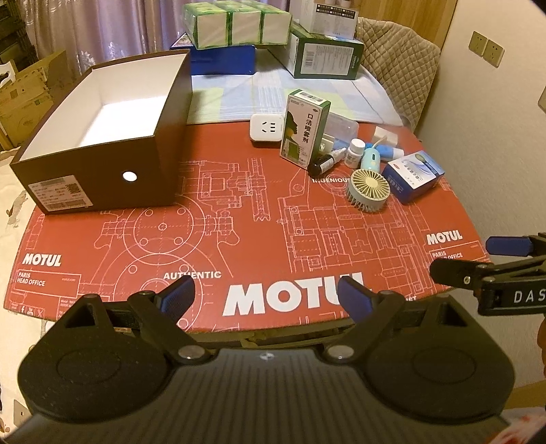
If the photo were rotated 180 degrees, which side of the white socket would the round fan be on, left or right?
Left
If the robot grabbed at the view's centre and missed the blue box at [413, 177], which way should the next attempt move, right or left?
Right
